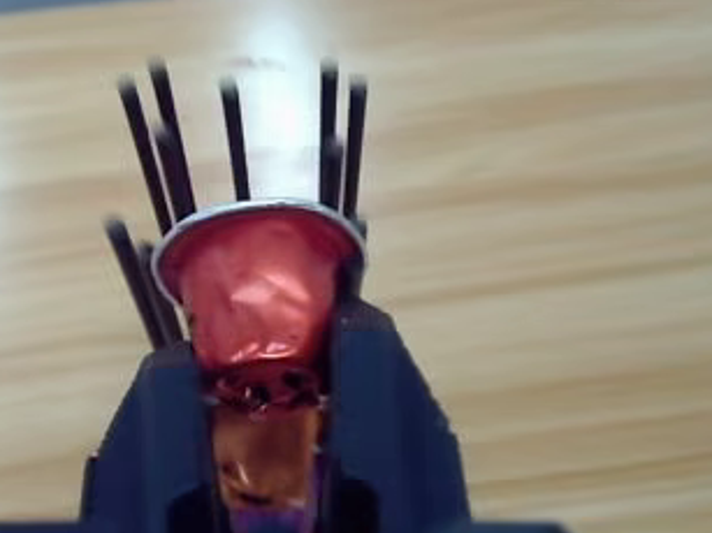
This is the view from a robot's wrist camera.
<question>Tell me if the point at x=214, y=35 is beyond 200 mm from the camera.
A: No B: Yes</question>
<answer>B: Yes</answer>
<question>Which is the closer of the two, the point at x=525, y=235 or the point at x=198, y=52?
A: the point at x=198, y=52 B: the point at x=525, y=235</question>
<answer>B: the point at x=525, y=235</answer>
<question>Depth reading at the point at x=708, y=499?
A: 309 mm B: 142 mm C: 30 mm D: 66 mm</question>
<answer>A: 309 mm</answer>
